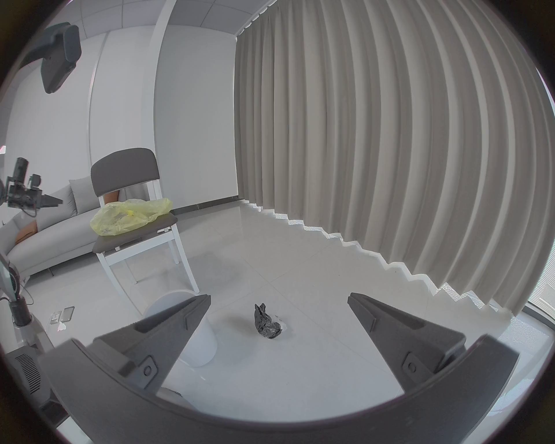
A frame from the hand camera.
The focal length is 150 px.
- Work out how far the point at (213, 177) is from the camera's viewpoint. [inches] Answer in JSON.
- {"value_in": 82.2}
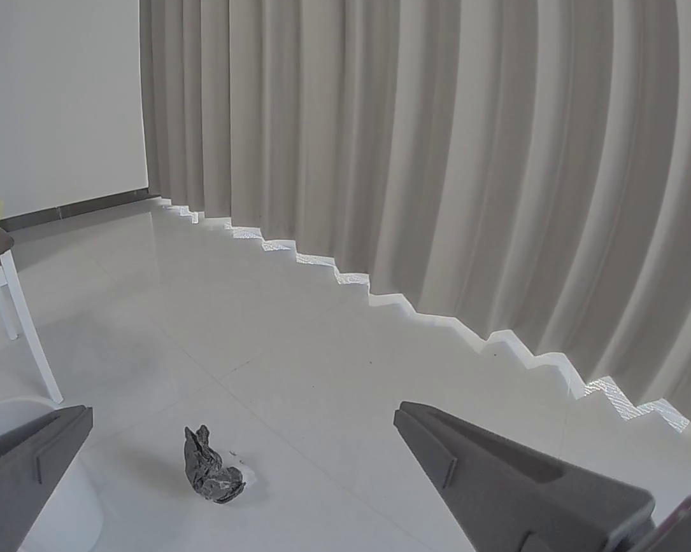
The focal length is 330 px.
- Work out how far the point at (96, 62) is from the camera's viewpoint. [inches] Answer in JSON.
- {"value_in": 55.5}
